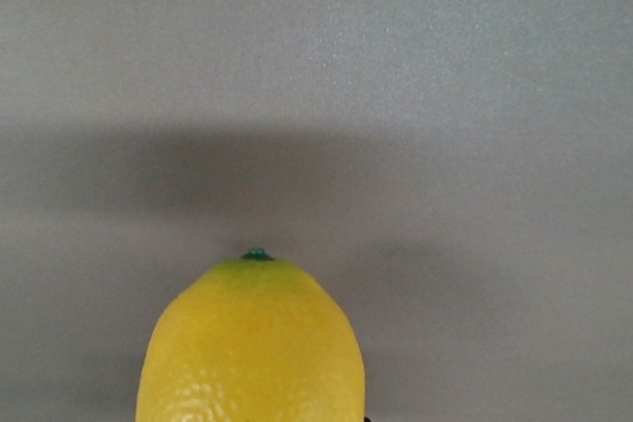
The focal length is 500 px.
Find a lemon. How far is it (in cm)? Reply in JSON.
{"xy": [252, 393], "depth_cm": 11.1}
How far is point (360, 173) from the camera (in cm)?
17.0
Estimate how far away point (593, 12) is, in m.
0.151
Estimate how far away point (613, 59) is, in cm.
15.4
